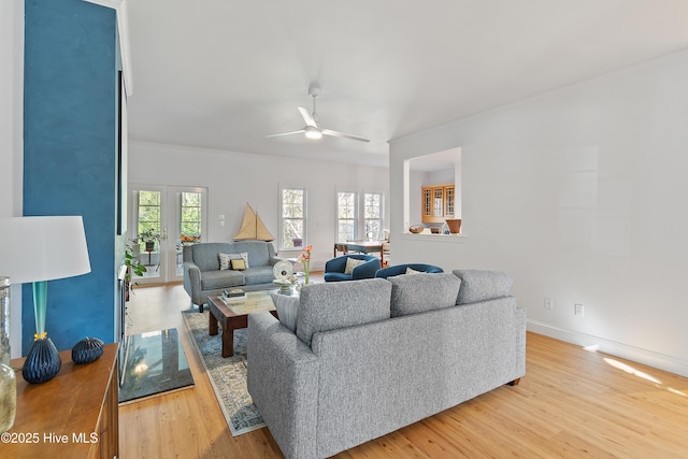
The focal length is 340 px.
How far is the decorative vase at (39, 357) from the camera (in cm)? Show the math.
Opposite edges: (42, 337), (42, 383)
True span ≈ 16.2 cm
Span in pixels = 383 − 337 = 46 px
Distance from the camera = focal length × true span ÷ span in pixels = 340 × 16.2 ÷ 46 = 119.7 cm
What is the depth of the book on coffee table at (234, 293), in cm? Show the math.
Opposite edges: (223, 294), (245, 291)
True span ≈ 25.5 cm
Span in pixels = √((245 − 223)² + (294 − 291)²) = 22 px
Distance from the camera = focal length × true span ÷ span in pixels = 340 × 25.5 ÷ 22 = 394.1 cm
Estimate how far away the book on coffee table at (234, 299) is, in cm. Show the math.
Opposite edges: (218, 298), (247, 298)
True span ≈ 31.8 cm
Span in pixels = 247 − 218 = 29 px
Distance from the camera = focal length × true span ÷ span in pixels = 340 × 31.8 ÷ 29 = 372.8 cm
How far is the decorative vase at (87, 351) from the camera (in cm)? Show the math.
Opposite edges: (71, 350), (103, 350)
True span ≈ 12.9 cm
Span in pixels = 103 − 71 = 32 px
Distance from the camera = focal length × true span ÷ span in pixels = 340 × 12.9 ÷ 32 = 137.1 cm
